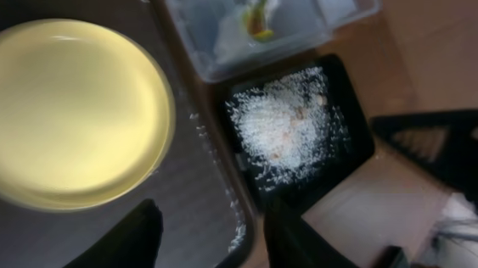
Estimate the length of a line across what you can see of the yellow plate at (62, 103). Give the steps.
Actual span ≈ 19.1 cm
Opposite edges: (61, 19), (61, 209)
Apparent span = 209 - 19 = 190 px
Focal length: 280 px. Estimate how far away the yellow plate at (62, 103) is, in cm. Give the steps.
Distance = focal length · actual span / apparent span = 280 · 19.1 / 190 = 28.1 cm
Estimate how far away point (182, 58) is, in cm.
35.4
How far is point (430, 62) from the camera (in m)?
0.693
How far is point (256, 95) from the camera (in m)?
0.406
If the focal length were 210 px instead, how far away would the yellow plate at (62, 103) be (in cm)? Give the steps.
Distance = focal length · actual span / apparent span = 210 · 19.1 / 190 = 21.1 cm
